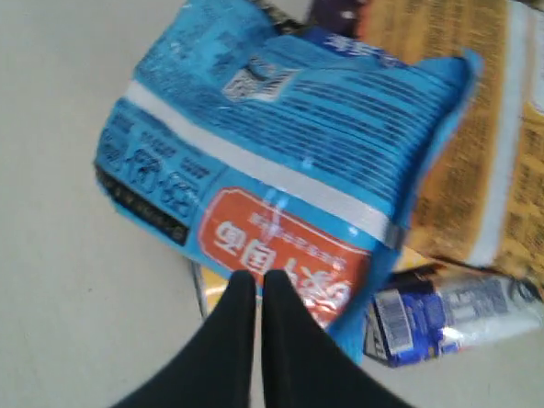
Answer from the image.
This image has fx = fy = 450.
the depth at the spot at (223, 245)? 19.9 cm
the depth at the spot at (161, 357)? 28.5 cm
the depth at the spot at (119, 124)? 21.3 cm
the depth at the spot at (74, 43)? 32.1 cm
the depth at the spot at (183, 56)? 22.0 cm
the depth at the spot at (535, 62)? 24.4 cm
